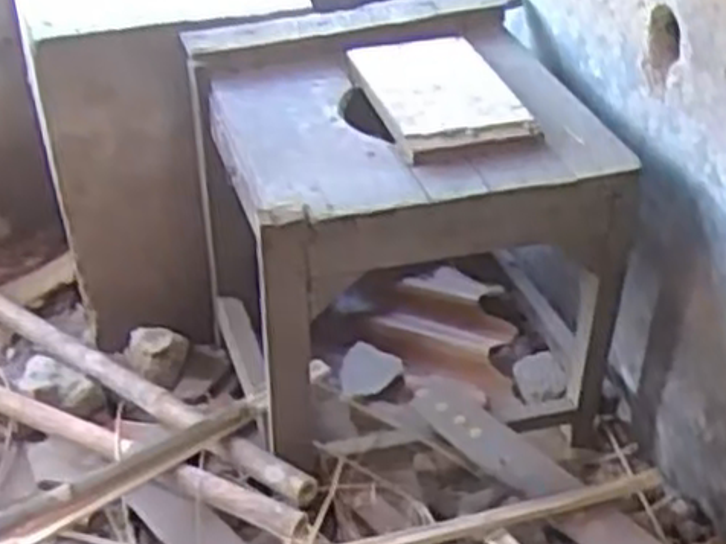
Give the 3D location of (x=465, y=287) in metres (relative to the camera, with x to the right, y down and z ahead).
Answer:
(0.155, 0.023, 1.581)

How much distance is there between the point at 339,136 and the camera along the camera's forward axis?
1.21m

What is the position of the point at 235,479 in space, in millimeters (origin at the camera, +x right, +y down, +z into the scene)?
(-154, 252, 1297)

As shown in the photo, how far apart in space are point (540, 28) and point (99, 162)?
62.6 centimetres

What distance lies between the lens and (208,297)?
1526 mm

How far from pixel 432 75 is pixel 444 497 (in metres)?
0.53

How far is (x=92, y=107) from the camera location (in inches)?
55.43

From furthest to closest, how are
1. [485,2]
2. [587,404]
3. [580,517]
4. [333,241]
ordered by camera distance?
[485,2]
[587,404]
[580,517]
[333,241]

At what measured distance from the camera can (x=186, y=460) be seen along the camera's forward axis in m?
1.28

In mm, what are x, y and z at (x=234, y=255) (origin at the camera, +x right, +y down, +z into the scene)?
(-176, -23, 1463)

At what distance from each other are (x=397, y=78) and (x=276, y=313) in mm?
331

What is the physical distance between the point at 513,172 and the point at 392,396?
438 millimetres

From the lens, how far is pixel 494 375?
1.51 m

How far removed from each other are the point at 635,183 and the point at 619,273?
5.35 inches

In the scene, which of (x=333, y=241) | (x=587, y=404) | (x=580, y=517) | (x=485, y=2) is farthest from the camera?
(x=485, y=2)

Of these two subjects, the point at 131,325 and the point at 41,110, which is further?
the point at 131,325

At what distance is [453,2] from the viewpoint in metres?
1.55

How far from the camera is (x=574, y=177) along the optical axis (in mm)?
1129

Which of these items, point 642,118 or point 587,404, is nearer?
point 642,118

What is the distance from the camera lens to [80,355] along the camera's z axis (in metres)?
1.45

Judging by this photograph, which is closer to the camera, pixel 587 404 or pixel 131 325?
pixel 587 404

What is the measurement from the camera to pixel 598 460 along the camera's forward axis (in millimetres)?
1355

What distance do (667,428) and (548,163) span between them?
1.346 feet
